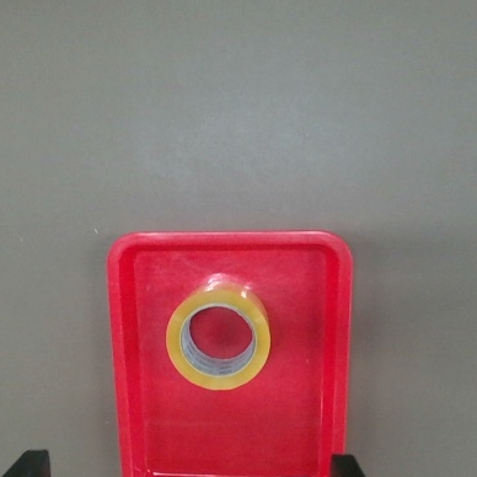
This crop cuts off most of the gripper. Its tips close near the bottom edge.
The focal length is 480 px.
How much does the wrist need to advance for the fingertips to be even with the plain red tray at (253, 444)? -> 15.9 inches
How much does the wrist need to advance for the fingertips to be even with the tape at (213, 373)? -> 13.9 inches
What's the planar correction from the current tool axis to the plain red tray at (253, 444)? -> right: 1.9 inches and down: 6.9 inches
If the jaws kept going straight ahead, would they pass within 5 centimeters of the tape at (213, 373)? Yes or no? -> no
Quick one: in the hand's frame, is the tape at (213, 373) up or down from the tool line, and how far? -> down: 2.8 inches
